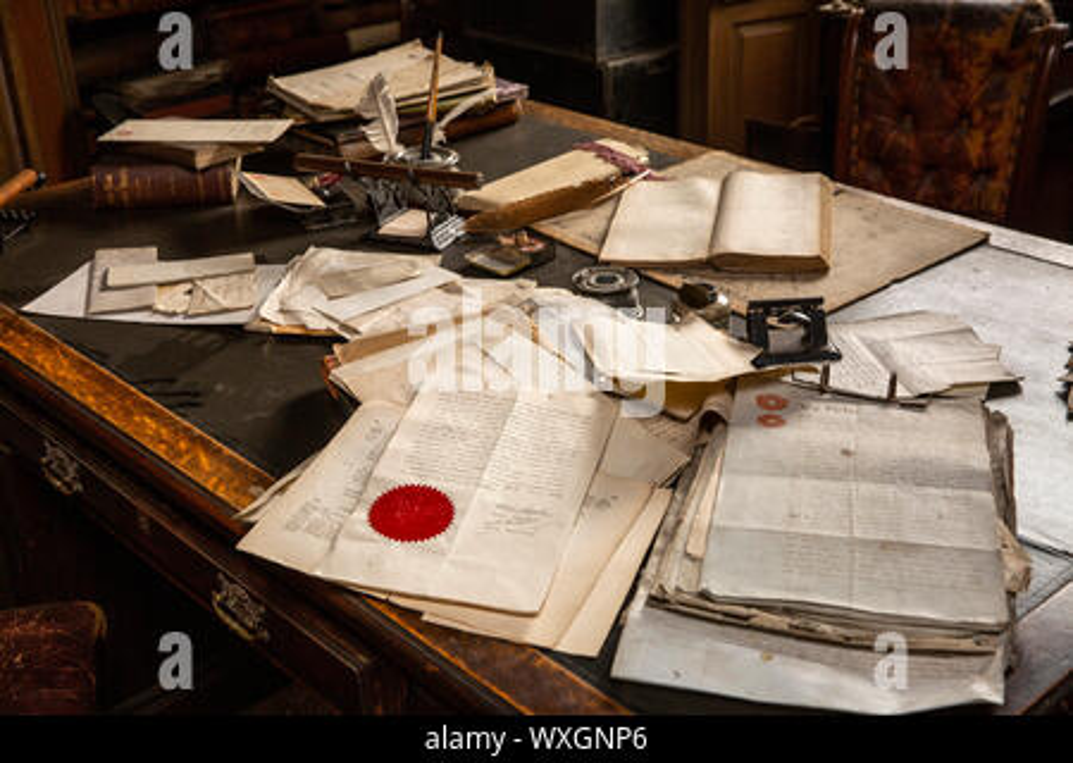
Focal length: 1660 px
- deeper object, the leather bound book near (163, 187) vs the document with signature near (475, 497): the leather bound book
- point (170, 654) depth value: 2.67 metres
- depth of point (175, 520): 1.94 metres
